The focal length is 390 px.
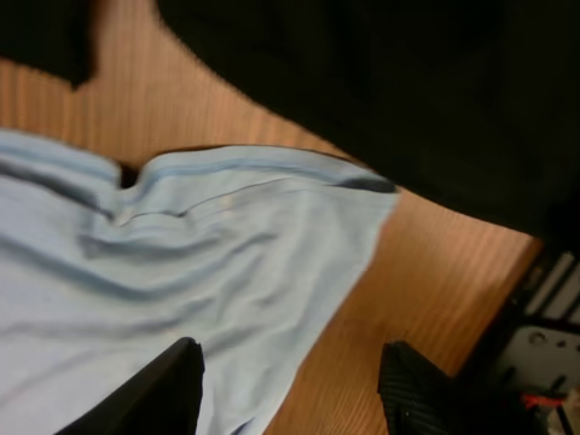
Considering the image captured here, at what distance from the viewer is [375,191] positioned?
0.771 ft

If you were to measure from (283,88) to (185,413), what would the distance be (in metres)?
0.158

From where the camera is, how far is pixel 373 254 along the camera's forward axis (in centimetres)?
26.0

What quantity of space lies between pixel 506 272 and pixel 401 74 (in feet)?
0.525

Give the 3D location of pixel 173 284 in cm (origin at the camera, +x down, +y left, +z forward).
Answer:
(4.6, 7.9, 26.7)

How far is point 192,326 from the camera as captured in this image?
0.935 feet

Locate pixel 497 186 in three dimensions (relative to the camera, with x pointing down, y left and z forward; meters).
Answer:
(-0.018, -0.124, 0.233)

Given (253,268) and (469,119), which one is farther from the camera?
(253,268)

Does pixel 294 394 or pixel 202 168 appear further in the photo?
pixel 294 394

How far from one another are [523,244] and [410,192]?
90 millimetres

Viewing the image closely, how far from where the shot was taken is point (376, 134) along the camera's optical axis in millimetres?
215

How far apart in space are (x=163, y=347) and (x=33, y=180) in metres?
0.147

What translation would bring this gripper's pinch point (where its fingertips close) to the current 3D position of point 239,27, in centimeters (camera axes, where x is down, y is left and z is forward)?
(-12.3, 2.3, 8.6)

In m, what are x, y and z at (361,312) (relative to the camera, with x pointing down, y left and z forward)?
(0.069, -0.052, 0.284)

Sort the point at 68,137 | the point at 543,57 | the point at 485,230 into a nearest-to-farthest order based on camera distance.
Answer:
the point at 543,57 → the point at 68,137 → the point at 485,230

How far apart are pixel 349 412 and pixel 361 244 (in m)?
0.173

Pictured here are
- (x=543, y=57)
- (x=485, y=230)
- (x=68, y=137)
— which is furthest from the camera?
(x=485, y=230)

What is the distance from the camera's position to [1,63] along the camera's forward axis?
0.201m

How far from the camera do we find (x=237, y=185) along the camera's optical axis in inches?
9.22

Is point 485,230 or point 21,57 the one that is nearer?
point 21,57

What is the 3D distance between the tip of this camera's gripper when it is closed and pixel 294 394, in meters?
0.258

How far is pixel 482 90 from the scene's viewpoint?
8.03 inches

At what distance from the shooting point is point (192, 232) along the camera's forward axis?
248mm

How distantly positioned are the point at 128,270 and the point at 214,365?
102mm

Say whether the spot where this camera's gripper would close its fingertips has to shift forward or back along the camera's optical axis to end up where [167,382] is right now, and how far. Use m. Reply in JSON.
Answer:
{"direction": "back", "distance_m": 0.023}

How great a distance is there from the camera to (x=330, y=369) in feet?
1.024

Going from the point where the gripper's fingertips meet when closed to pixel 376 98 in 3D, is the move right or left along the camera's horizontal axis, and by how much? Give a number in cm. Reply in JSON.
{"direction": "right", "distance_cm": 4.5}
